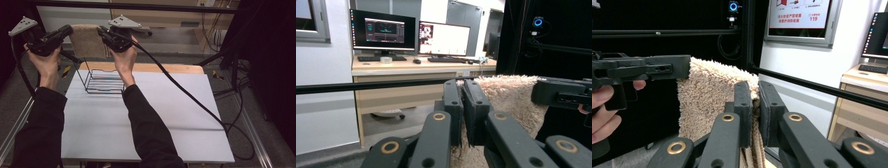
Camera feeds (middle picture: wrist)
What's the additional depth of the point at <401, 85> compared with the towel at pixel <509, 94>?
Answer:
0.850 m.
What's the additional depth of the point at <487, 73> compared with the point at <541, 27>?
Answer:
0.457 m.
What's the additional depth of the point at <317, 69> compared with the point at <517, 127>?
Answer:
0.943 m.
